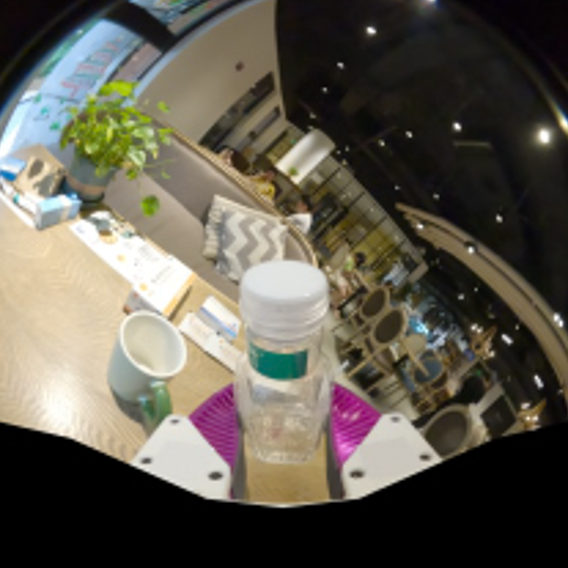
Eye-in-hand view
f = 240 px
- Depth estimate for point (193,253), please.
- Approximately 3.5 ft.
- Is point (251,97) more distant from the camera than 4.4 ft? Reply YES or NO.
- YES.
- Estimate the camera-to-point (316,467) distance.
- Approximately 1.2 ft.
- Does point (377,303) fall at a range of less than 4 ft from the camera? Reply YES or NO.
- NO.
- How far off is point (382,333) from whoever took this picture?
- Approximately 8.1 ft.
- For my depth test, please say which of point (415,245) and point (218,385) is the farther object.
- Point (415,245).
